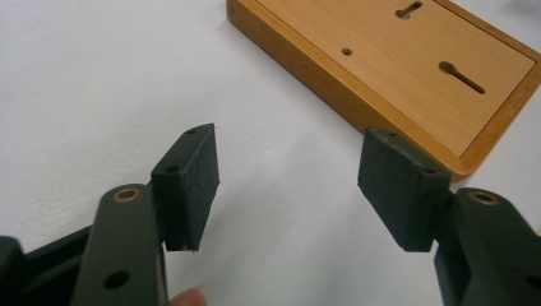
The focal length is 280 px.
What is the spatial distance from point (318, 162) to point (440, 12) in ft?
0.450

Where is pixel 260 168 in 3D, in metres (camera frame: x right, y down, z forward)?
(-0.005, 0.008, 0.136)

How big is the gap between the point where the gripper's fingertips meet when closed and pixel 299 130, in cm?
4.4

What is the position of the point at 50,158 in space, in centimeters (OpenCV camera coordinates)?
(-10.1, 0.3, 12.5)

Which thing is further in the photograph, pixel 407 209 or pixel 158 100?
pixel 158 100

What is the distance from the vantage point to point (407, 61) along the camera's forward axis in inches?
6.02

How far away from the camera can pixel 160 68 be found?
16.0 centimetres

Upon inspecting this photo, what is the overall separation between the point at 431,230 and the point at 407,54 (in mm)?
117

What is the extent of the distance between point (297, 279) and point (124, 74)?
14.0 cm

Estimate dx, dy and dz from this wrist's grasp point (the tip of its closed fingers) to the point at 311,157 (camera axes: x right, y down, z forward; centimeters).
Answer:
(1.6, 0.7, 3.4)

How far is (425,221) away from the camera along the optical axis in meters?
0.075

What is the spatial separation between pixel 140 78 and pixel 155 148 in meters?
0.048

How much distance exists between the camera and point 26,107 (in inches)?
5.40

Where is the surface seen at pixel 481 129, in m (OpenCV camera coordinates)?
(0.104, -0.012, 0.135)

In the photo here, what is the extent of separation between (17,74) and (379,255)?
0.203m

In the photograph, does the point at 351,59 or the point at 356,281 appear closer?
the point at 356,281

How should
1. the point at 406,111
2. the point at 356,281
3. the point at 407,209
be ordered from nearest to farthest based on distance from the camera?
the point at 407,209 → the point at 356,281 → the point at 406,111

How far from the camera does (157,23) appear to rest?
0.178 meters

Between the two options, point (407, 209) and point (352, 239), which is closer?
point (407, 209)

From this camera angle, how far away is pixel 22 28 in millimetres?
162

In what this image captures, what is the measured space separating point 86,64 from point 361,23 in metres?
0.161

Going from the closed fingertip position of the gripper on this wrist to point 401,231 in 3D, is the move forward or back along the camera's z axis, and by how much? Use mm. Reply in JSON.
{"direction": "back", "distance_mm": 28}

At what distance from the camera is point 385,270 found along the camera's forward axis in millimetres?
118

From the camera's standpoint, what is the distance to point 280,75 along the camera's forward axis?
168mm

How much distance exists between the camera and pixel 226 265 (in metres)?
0.112

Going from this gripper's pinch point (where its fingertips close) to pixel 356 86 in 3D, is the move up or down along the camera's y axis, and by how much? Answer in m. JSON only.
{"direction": "up", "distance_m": 0.029}

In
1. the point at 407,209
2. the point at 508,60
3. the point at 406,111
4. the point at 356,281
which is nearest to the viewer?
the point at 407,209
